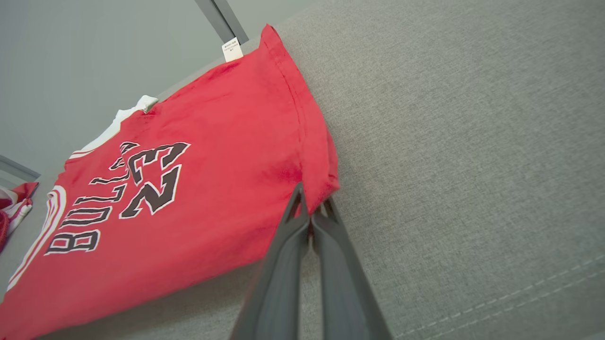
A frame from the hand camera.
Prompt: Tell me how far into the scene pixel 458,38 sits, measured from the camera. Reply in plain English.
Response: The image puts pixel 458,38 at a depth of 7.8 in.

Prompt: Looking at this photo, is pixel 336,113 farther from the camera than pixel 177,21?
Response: no

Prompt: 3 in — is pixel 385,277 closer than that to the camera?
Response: no

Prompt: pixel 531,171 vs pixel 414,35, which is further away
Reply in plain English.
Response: Between pixel 531,171 and pixel 414,35, the object deeper in the scene is pixel 414,35.

